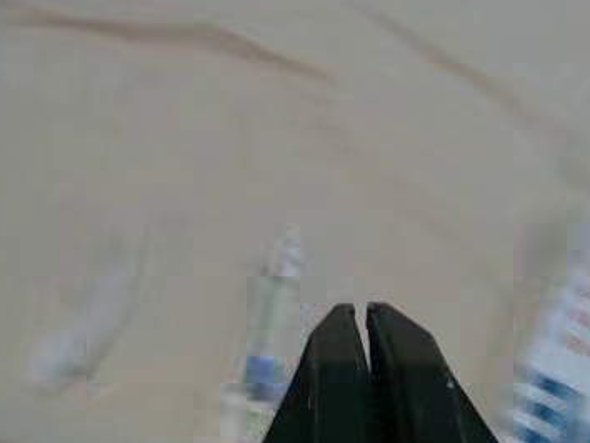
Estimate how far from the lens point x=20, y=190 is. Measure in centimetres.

38.1

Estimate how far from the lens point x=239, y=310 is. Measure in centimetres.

33.2

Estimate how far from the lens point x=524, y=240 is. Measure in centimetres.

34.3

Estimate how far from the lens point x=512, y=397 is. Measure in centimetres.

29.9

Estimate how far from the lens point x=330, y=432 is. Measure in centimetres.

7.5

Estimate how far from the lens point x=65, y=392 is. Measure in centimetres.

31.6

